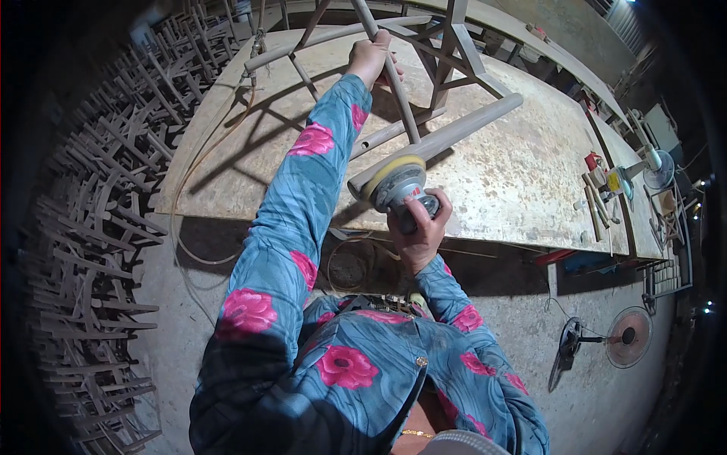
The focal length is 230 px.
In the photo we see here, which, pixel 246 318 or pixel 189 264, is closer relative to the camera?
pixel 246 318

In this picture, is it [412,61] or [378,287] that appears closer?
[412,61]

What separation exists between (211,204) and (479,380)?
30.06 inches

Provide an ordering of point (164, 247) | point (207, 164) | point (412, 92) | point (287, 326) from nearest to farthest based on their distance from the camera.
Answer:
point (287, 326)
point (207, 164)
point (412, 92)
point (164, 247)

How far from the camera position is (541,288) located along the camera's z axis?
1.33 metres

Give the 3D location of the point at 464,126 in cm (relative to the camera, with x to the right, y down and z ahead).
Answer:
(20.3, -21.2, 39.4)

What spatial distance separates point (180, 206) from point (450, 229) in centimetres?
85.5

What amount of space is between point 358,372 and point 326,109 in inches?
11.06

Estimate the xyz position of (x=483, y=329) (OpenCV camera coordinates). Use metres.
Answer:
(0.206, 0.161, 0.333)

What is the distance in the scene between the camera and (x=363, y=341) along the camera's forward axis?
228 mm

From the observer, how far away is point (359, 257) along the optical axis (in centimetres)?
134.5

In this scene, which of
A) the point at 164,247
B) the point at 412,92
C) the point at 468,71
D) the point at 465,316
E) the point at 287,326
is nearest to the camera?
the point at 287,326

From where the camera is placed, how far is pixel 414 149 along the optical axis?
1.192ft

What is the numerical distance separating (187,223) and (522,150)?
77.05 inches

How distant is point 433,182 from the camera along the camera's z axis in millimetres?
679

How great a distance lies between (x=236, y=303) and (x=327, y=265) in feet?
3.48

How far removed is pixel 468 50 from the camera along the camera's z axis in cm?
44.1

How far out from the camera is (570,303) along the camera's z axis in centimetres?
127.3

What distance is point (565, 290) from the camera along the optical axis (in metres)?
1.34

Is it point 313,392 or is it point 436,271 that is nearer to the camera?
point 313,392

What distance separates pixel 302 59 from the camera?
81.0cm

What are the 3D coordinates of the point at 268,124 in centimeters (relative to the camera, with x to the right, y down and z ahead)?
(-32.9, -38.2, 70.6)

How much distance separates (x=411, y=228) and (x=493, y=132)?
0.73 metres
